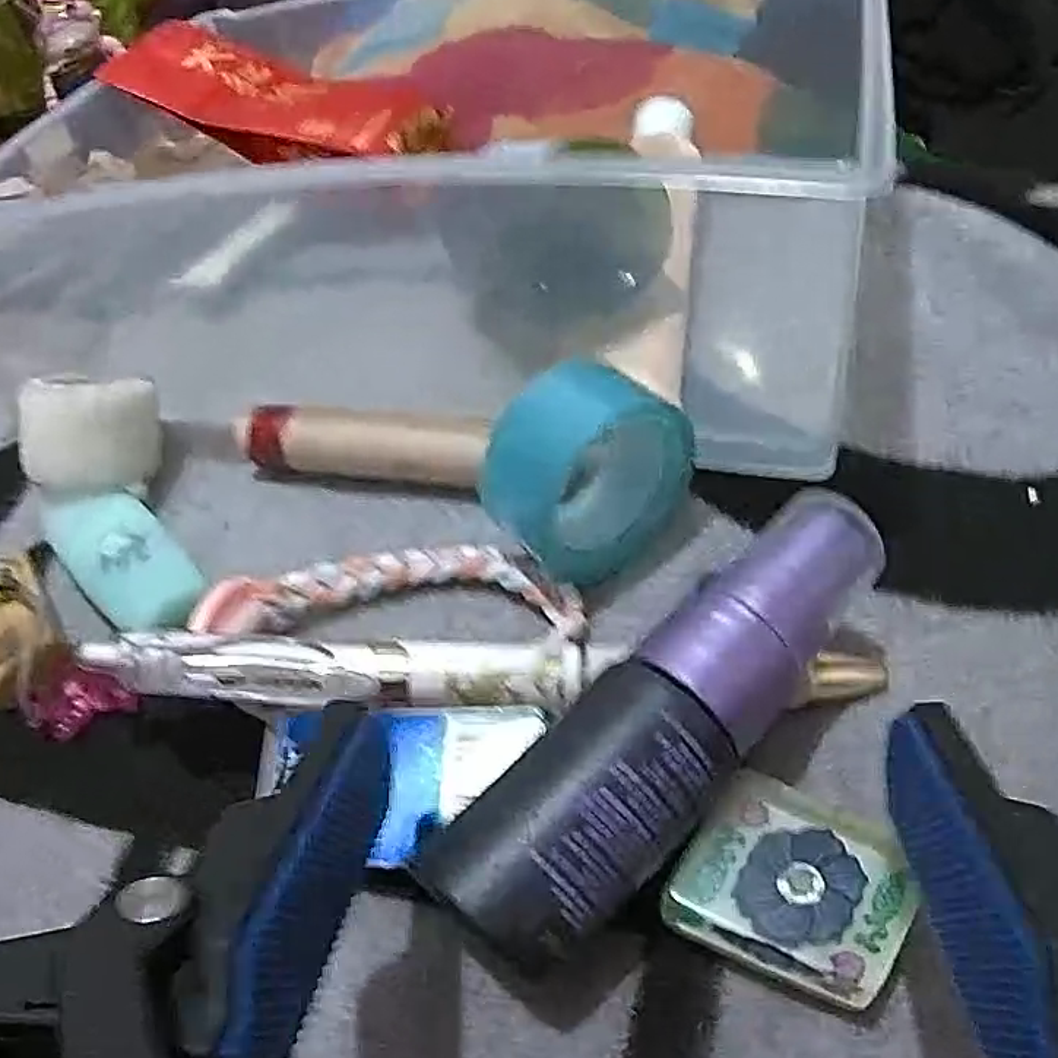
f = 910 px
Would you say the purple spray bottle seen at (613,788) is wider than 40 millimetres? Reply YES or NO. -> NO.
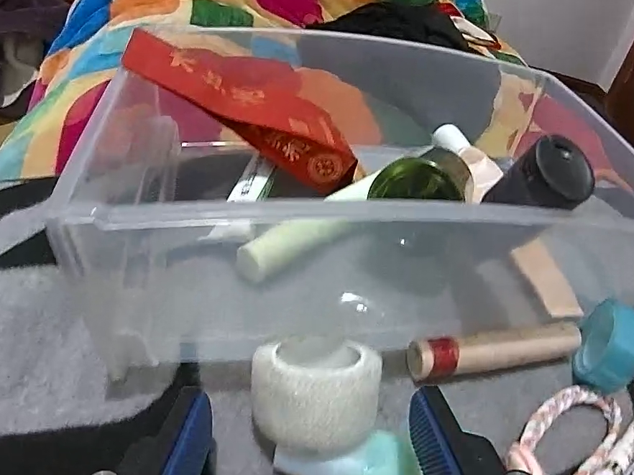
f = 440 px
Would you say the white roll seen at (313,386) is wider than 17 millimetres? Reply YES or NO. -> YES.
